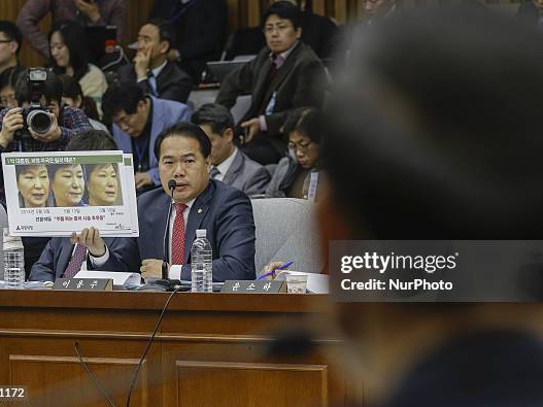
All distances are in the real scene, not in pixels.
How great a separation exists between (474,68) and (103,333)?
5837 mm

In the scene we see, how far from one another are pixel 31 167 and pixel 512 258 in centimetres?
659

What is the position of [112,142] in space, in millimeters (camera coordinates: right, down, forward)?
(-637, -244, 9125)

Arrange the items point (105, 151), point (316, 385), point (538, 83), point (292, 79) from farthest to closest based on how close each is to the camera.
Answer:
point (292, 79), point (105, 151), point (316, 385), point (538, 83)

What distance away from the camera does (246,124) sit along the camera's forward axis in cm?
1312

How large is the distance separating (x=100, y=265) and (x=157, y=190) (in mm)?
672

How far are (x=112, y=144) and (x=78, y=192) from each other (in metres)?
1.17

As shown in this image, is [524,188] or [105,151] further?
[105,151]

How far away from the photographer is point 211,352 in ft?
22.6

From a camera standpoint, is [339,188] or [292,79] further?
[292,79]

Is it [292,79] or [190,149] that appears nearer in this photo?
[190,149]

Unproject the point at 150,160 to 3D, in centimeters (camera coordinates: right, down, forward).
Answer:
(-64, -23, 1206)

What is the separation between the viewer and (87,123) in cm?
1038

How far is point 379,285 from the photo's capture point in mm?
1435

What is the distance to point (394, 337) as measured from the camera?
1.42 metres

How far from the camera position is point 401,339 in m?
1.40

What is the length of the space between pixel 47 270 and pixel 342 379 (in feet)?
8.76

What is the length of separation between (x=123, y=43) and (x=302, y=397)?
11514 mm

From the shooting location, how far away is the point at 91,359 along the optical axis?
7.09m

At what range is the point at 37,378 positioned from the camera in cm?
714

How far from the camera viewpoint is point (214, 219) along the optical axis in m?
8.55

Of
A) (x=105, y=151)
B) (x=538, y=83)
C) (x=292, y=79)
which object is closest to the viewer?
(x=538, y=83)

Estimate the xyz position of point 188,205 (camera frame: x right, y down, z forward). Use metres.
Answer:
(-0.32, 0.01, 8.67)
